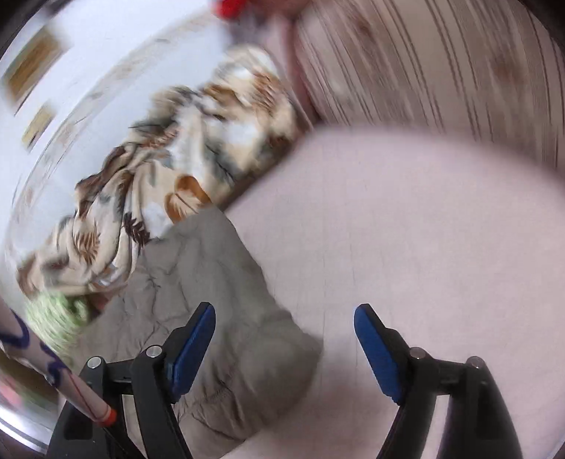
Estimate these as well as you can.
[request] Please estimate how far the surface at (159,362) lies from the surface at (340,198).
[reply] Roughly 318 mm.
[request] Please estimate how far the surface at (282,232) lies from the surface at (307,139).
[reply] Roughly 335 mm.
[request] Please estimate how far the surface at (401,282) lies from the surface at (270,50).
[reply] Roughly 654 mm.
[request] Work out how far the surface at (401,282) is from the camera's viewpoint.
[reply] Roughly 197 mm.
[request] Estimate depth: the surface at (270,50).
[reply] Roughly 497 mm.
[request] Find the distance between the surface at (307,139) and the camera.
[reply] Roughly 571 mm.
[request] Compare the depth of the surface at (340,198) and the surface at (368,424). Which is farther?
[reply] The surface at (340,198).
[request] whats closer to the camera the surface at (282,232) or the surface at (159,362)
[reply] The surface at (159,362).
